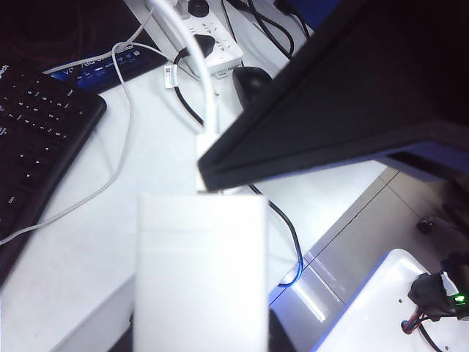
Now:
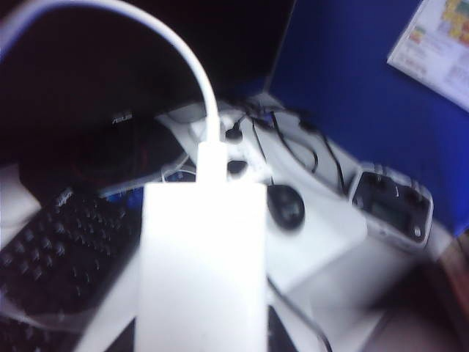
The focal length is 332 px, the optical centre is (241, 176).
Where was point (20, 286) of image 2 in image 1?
out of view
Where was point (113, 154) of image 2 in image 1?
[53, 24]
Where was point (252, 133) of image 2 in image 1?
[220, 7]
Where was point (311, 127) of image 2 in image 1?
[288, 10]
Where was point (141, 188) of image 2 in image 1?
[91, 65]
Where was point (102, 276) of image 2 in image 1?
[54, 157]
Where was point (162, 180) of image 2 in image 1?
[115, 58]
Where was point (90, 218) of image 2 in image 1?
[32, 95]
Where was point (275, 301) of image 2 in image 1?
[243, 184]
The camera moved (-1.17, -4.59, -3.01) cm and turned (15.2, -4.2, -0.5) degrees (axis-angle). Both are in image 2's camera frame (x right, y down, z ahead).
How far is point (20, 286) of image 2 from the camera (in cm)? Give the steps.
Same point in image 1: out of view, so can't triangulate
Estimated depth ~ 38.8 cm
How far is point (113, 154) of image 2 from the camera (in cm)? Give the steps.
Same point in image 1: (53, 24)
Lens distortion: small
Without the rotation = (53, 24) rotated by (-15.2, 4.2, 0.5) degrees = (98, 123)
Disparity in y = 123 - 154 = -31 px
Pixels from centre = 123 - 176 = -53 px
Depth = (focal length * move down - pixels from centre * move ahead) / disparity = (332 * (-4.59) - (-53) * (-3.01)) / (-31) = (-1523.88 - 159.53) / (-31) = -1683.41 / (-31) = 54.3 cm
